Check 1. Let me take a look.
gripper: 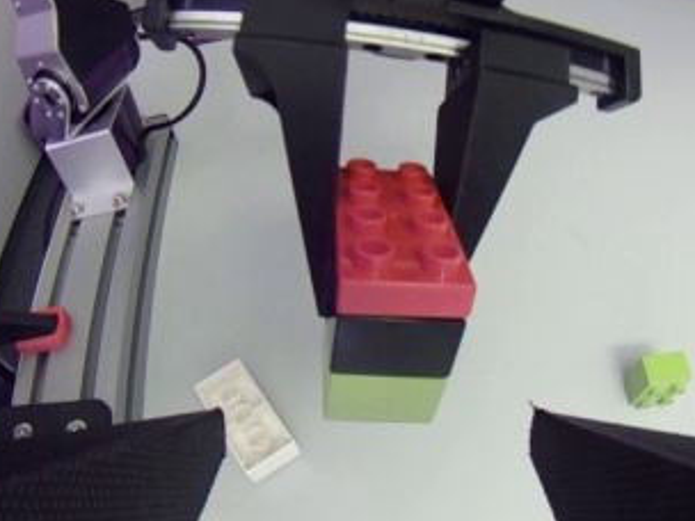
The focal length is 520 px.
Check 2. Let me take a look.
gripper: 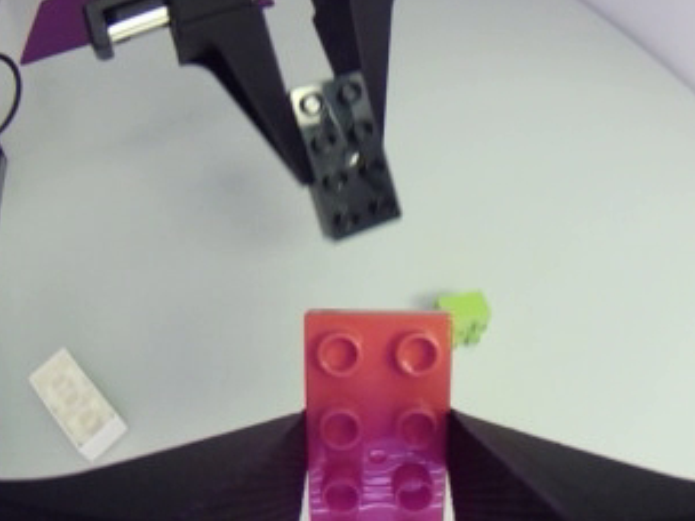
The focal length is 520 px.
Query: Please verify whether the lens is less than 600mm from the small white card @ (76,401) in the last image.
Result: Yes
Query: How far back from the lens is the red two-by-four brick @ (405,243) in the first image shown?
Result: Around 127mm
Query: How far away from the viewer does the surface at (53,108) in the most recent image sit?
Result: Around 480mm
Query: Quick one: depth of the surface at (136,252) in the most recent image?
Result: Around 363mm
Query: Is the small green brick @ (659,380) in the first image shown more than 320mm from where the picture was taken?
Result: No
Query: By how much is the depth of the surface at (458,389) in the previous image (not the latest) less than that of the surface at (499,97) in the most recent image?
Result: 229mm
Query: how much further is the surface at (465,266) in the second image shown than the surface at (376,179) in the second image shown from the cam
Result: Around 175mm
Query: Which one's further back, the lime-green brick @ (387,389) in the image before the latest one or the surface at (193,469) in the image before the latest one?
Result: The lime-green brick @ (387,389) in the image before the latest one
